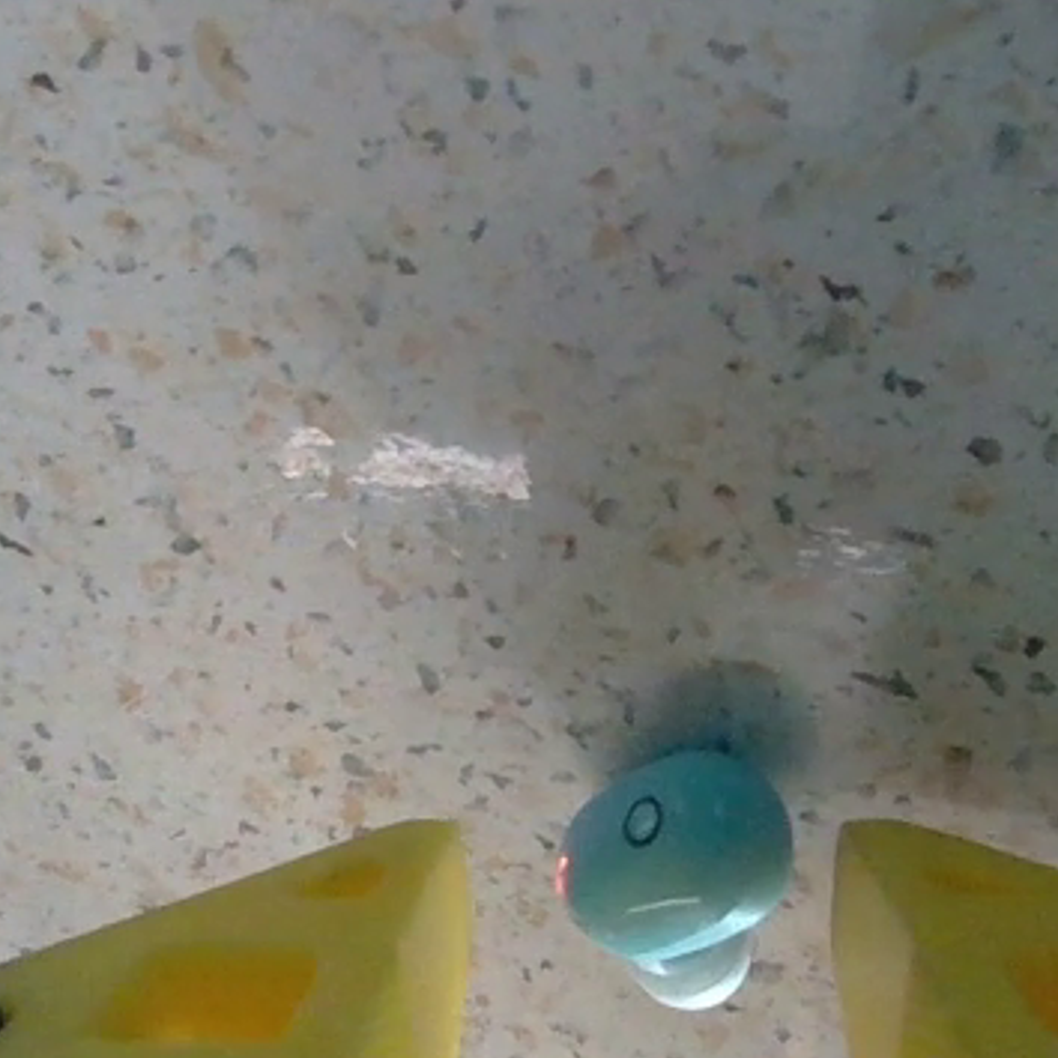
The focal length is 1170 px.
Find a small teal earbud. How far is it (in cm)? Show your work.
Position in the image: (676, 859)
Edge pixels: (610, 952), (768, 785)
Span in pixels = sqrt((768 - 610)**2 + (952 - 785)**2) = 230 px
Physical span ~ 1.9 cm
Depth = focal length * physical span / span in pixels = 1170 * 1.9 / 230 = 9.7 cm
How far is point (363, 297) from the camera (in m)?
0.093
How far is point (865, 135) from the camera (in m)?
0.077
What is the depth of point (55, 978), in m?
0.066
